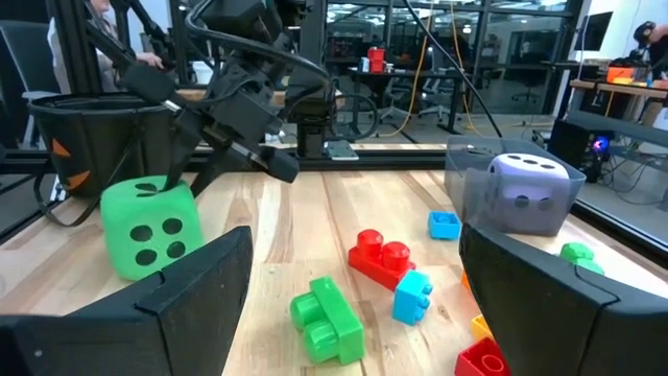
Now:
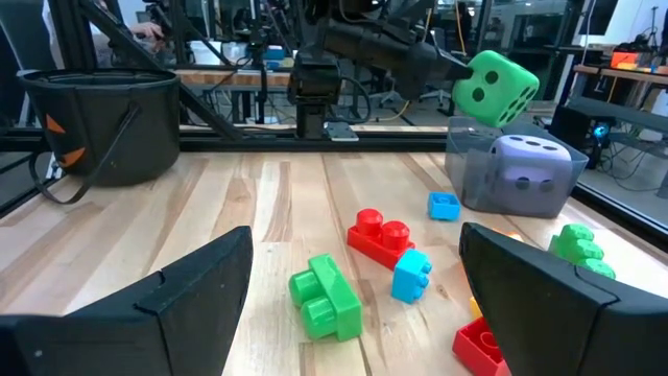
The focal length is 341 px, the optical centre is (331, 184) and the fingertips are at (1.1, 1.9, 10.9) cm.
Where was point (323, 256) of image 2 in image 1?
[324, 278]
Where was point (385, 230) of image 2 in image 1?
[386, 251]
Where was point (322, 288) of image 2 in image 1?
[324, 311]
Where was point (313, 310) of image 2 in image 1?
[315, 334]
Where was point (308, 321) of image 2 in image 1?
[310, 344]
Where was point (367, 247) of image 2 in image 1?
[368, 268]
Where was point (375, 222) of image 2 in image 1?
[375, 243]
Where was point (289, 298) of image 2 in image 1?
[291, 321]
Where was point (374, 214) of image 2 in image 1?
[374, 235]
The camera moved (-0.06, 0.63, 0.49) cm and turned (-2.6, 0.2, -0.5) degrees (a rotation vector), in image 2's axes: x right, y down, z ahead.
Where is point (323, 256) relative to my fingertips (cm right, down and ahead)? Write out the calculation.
Match in image 1: (324, 278)
Lens distortion: small
Corrected for the turn = (324, 278) rotated by (2.6, -0.2, 0.5) degrees = (322, 261)
Disparity in y = 261 - 256 = 5 px, too small to triangulate
Estimated depth: about 28.8 cm
Right of the camera = (x - centre x) * depth / focal length = (323 - 331) * 28.8 / 341 = -0.7 cm
Down from the camera = (y - centre y) * depth / focal length = (256 - 184) * 28.8 / 341 = 6.1 cm
From the fingertips = (right, down, depth) - fingertips = (-0.7, 6.1, 28.8) - (1.1, 1.9, 10.9) = (-1.8, 4.2, 17.9) cm
If I closed now, would that point be between the fingertips? no
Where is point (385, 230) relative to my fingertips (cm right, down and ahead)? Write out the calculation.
Match in image 1: (386, 251)
Lens distortion: small
Corrected for the turn = (386, 251) rotated by (2.6, -0.2, 0.5) degrees = (384, 235)
Disparity in y = 235 - 230 = 5 px, too small to triangulate
Estimated depth: about 32.7 cm
Right of the camera = (x - centre x) * depth / focal length = (385 - 331) * 32.7 / 341 = 5.2 cm
Down from the camera = (y - centre y) * depth / focal length = (230 - 184) * 32.7 / 341 = 4.4 cm
From the fingertips = (right, down, depth) - fingertips = (5.2, 4.4, 32.7) - (1.1, 1.9, 10.9) = (4.1, 2.5, 21.8) cm
If I closed now, would that point be between the fingertips? no
